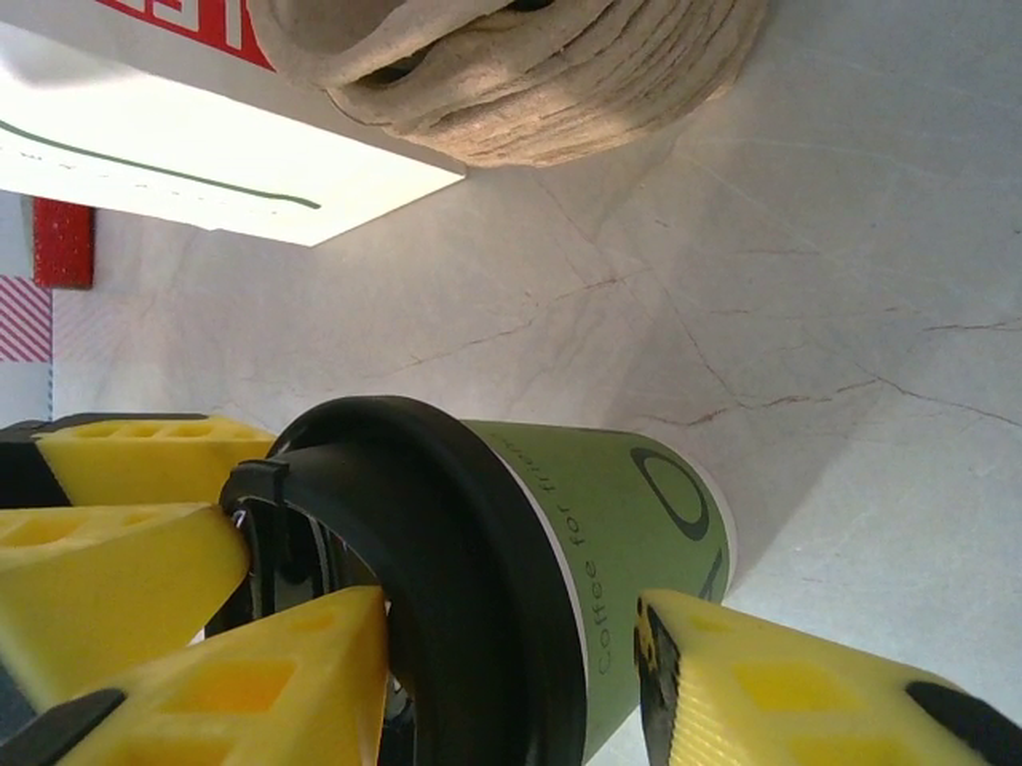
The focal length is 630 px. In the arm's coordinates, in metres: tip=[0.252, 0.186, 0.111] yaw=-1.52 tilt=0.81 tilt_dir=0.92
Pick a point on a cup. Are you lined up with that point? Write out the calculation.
Cup: pixel (631, 511)
Where the gripper would land if lowered straight down: (513, 621)
Gap right in the image ≈ 0.000 m
Gap up in the image ≈ 0.011 m
Image right, in the arm's axes = (cos(yaw), sin(yaw)) = (cos(-1.52), sin(-1.52)) = (0.051, -0.999)
Image up, in the arm's axes = (-sin(yaw), cos(yaw)) = (0.999, 0.051)
Move = gap right · image right + gap up · image up = 0.000 · (0.051, -0.999) + 0.011 · (0.999, 0.051) = (0.011, 0.001) m
Target = tip + move = (0.252, 0.186) + (0.011, 0.001) = (0.263, 0.187) m
Length of the move = √(0.011² + 0.001²) = 0.011 m
Lined up (within 0.02 m)? 0.011 < 0.02, so yes
